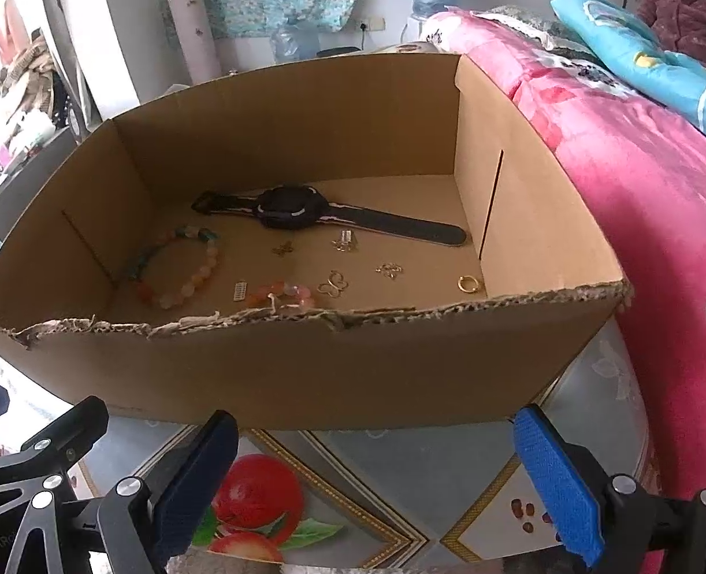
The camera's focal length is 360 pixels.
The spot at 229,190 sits 30.6 cm from the camera.
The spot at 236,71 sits 184.0 cm from the camera.
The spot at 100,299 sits 23.5 cm from the camera.
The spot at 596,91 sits 36.5 cm from the camera.
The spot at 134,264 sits 26.6 cm from the camera.
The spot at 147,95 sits 145.2 cm from the camera.
